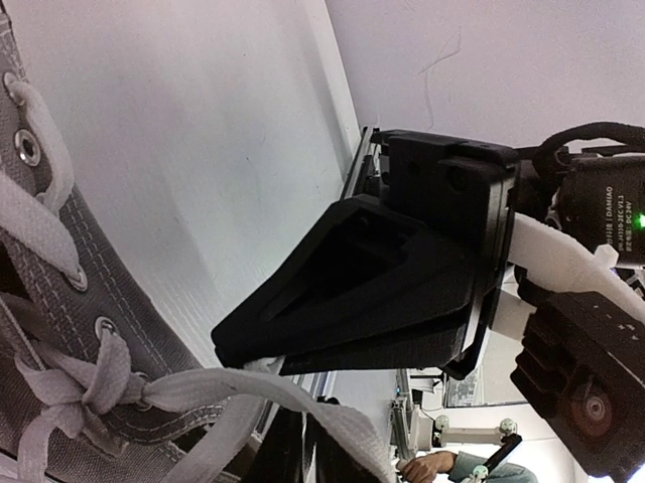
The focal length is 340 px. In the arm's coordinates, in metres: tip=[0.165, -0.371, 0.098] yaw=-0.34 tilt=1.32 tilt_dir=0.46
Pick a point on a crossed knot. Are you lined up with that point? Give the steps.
Crossed knot: pixel (96, 387)
Going straight down, the gripper lands at: (314, 408)
Gap right in the image ≈ -0.053 m
Gap up in the image ≈ 0.007 m
Image right, in the arm's axes = (cos(yaw), sin(yaw)) = (cos(-0.34), sin(-0.34)) = (0.943, -0.333)
Image up, in the arm's axes = (-sin(yaw), cos(yaw)) = (0.333, 0.943)
Move = gap right × image right + gap up × image up = -0.053 × (0.943, -0.333) + 0.007 × (0.333, 0.943) = (-0.048, 0.024) m
New position = tip + move = (0.165, -0.371) + (-0.048, 0.024) = (0.117, -0.347) m
Length of the move = √((-0.048)² + 0.024²) = 0.054 m
Lined up (within 0.02 m)? 0.054 ≥ 0.02, so no
